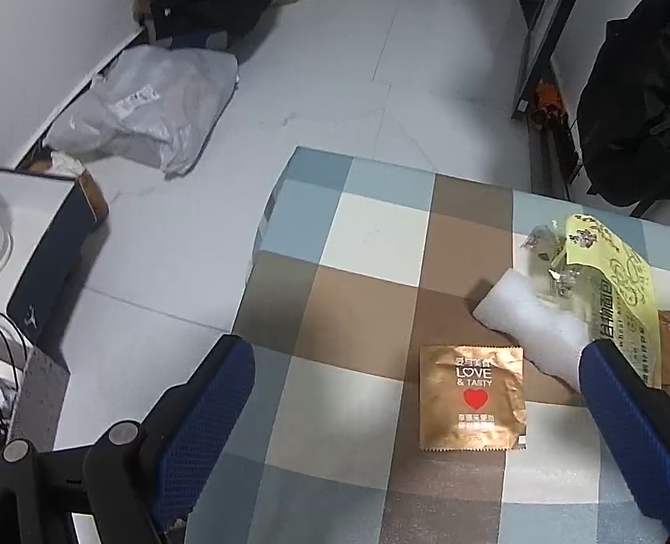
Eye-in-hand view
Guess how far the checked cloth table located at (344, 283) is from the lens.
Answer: 26.7 centimeters
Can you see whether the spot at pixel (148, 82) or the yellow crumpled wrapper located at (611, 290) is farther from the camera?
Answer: the spot at pixel (148, 82)
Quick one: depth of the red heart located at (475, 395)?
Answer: 22.9 centimeters
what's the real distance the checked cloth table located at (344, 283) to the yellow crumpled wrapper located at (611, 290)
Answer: 16.7 centimeters
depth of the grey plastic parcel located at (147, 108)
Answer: 78.5 centimeters
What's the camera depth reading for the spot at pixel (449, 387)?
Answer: 23.2 centimeters
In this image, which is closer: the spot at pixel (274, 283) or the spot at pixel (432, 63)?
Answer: the spot at pixel (274, 283)
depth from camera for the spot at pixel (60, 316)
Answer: 68.0 centimeters
